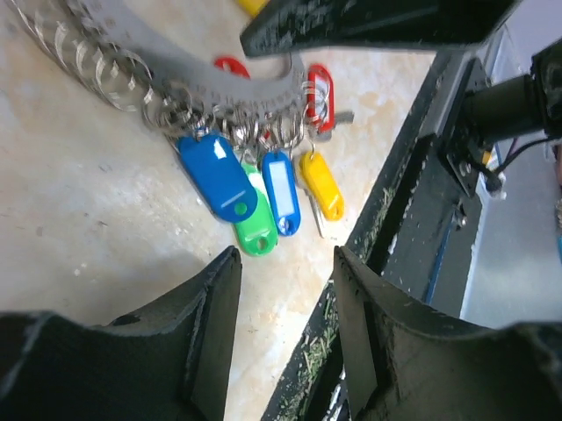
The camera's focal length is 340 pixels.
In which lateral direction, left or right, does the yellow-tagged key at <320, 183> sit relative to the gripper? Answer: From what I can see, right.
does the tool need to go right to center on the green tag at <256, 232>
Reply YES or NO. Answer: NO.
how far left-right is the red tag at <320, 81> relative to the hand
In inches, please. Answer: My estimate is 0.9 in right.
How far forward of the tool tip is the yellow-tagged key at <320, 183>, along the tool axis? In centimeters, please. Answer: Roughly 6.7 cm.
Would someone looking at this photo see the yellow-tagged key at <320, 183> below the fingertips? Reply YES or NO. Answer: NO.
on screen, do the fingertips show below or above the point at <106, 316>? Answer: In the camera image, the fingertips are above the point at <106, 316>.
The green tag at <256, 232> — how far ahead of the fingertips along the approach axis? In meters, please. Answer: The green tag at <256, 232> is 0.023 m ahead.
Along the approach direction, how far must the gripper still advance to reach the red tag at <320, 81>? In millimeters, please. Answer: 135 mm or so.
